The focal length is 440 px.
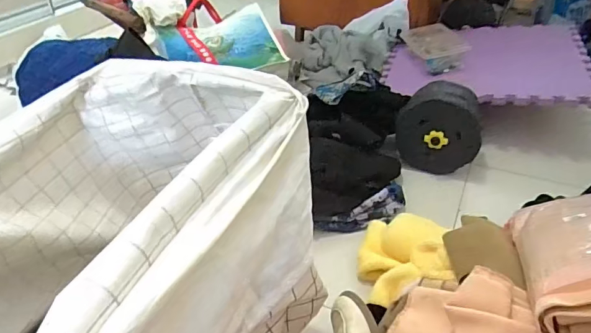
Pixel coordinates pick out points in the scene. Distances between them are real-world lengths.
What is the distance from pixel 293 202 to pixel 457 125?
678 mm

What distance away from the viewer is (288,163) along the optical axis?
21.23 inches

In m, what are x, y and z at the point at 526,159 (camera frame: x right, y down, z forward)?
(0.624, -0.018, 1.197)

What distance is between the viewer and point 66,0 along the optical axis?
2.002 metres

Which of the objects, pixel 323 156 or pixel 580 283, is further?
pixel 323 156

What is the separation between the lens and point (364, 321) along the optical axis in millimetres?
727

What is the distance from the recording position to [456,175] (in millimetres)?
1159

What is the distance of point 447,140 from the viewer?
110.3 centimetres

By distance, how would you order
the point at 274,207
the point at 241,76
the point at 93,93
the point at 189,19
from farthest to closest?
the point at 189,19 > the point at 93,93 > the point at 241,76 > the point at 274,207

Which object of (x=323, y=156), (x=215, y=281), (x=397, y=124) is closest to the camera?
(x=215, y=281)

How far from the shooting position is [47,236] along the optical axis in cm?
63.6

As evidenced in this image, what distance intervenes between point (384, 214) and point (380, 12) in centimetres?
85.8

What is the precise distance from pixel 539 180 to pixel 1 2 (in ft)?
6.745

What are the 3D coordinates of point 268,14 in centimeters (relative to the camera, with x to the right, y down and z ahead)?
(-15.9, -89.1, 260.5)

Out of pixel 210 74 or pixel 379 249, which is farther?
pixel 379 249

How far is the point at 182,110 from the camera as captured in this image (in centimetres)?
72.3

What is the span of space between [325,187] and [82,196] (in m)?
0.492

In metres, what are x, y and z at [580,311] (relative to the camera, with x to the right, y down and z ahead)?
(0.337, 0.172, 0.525)

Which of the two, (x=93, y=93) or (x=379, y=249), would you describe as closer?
(x=93, y=93)

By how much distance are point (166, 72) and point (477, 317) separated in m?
0.561

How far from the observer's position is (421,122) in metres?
1.146

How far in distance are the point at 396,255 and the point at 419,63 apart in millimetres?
787

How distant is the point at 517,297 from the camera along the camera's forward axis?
65.6 cm
